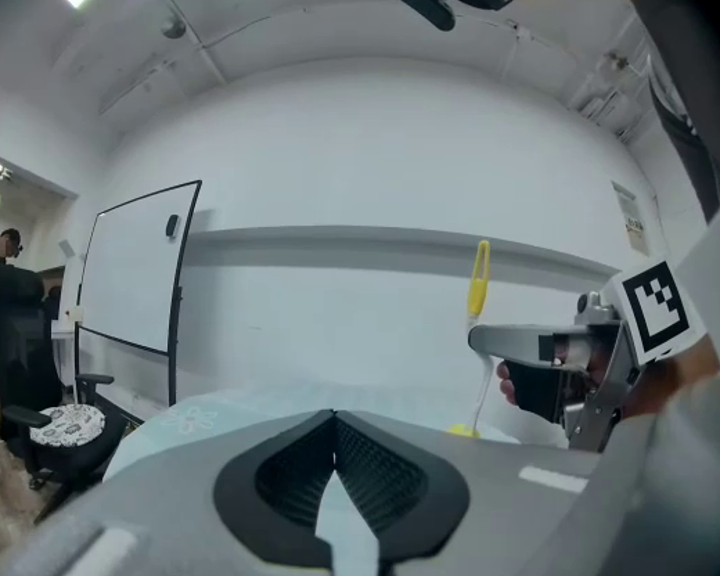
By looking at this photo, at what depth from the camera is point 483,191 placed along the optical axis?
3.266 ft

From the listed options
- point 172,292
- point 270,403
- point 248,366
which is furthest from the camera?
point 248,366

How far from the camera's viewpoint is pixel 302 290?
3.564 ft

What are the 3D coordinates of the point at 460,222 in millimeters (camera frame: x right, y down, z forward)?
(484, -320, 960)

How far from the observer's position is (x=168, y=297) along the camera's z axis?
773mm

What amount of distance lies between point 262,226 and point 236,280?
1.249 ft

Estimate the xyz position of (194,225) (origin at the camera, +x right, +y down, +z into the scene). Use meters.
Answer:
(-0.978, -0.405, 1.015)

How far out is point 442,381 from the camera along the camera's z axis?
3.200 ft

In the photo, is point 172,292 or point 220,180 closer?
point 172,292

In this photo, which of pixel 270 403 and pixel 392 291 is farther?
pixel 392 291

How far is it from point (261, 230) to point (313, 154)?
0.526 meters

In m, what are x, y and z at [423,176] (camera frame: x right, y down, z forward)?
(0.330, -0.576, 1.016)

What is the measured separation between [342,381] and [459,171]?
1.267 meters

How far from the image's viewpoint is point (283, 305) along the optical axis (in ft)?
3.523

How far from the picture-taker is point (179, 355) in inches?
40.45

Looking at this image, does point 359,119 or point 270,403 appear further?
point 359,119

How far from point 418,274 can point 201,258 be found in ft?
4.427

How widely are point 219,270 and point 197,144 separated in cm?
107.4

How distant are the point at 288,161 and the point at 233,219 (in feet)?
1.497

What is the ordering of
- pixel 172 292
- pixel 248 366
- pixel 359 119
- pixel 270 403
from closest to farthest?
pixel 270 403 → pixel 172 292 → pixel 248 366 → pixel 359 119

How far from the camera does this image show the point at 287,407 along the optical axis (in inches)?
23.75

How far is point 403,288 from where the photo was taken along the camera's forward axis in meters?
1.072

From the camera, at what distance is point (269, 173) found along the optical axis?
1.055 meters
